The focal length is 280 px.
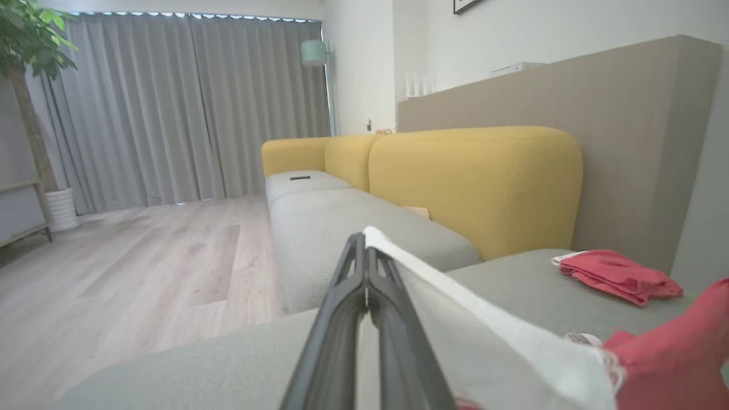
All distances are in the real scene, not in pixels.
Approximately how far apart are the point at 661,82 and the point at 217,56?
12.618 feet

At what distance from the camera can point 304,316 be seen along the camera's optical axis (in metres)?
0.50

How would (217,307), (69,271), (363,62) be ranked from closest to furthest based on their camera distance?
1. (217,307)
2. (69,271)
3. (363,62)

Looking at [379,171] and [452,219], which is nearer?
[452,219]

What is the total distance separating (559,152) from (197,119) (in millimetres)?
3670

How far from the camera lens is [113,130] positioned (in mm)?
2998

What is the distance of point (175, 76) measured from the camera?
3.08 metres

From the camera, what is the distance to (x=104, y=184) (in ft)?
10.10

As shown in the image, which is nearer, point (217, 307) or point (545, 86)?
point (545, 86)

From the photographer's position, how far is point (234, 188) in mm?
3589

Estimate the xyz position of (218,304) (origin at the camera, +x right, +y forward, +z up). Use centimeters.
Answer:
(-63.6, 120.6, -38.4)

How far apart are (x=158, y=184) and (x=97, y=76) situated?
126.7cm

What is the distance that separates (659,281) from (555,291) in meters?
0.17

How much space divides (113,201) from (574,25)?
4352mm

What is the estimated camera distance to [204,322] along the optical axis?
1085 mm

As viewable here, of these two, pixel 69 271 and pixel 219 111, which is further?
pixel 219 111

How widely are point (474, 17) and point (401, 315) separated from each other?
1.98m

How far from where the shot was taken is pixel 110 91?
290.3 centimetres

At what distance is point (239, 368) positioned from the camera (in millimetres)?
374

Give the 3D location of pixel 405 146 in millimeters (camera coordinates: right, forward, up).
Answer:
(202, 1347, 341)

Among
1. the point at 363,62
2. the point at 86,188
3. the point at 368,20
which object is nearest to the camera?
the point at 368,20

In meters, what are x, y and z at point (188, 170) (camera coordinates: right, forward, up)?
(-2.139, 3.354, 0.567)

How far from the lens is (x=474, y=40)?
156.8 cm
